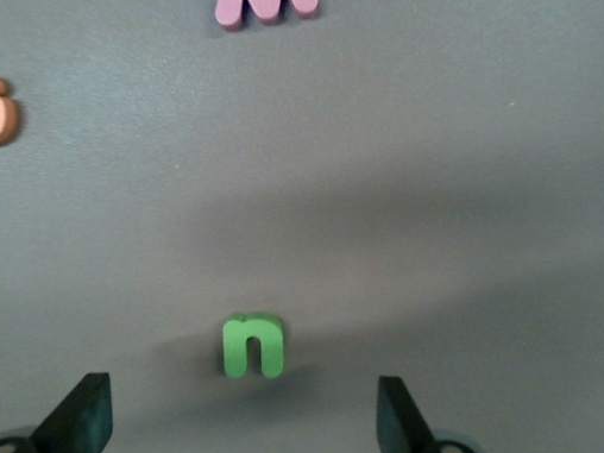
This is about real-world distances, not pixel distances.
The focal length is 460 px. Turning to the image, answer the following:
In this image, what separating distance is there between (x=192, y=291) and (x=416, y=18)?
13.4 cm

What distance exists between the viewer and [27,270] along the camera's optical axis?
0.18m

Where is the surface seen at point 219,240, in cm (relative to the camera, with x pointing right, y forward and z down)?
(-3.2, 17.8, 0.6)

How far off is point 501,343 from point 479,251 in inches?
1.54

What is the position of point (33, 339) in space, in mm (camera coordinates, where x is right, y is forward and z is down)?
(-109, 181, 46)

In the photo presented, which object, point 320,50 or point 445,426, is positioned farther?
point 445,426

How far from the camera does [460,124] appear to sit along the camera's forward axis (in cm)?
17.5

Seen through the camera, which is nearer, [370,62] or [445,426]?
[370,62]

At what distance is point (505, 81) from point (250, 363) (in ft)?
0.48

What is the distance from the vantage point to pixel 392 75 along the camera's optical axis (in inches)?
6.75

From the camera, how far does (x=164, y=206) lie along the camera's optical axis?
0.574 feet

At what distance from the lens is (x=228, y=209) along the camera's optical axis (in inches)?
6.94

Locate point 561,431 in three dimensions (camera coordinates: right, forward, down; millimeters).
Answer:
(107, 195, 84)

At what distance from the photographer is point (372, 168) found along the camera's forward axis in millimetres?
176

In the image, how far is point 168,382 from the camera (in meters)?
0.19

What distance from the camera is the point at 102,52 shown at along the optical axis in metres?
0.17

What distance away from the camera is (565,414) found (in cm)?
19.4

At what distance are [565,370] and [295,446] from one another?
0.11 m

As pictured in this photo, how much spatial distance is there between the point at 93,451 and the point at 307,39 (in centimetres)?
15.4

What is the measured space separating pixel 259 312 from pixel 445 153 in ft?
0.31
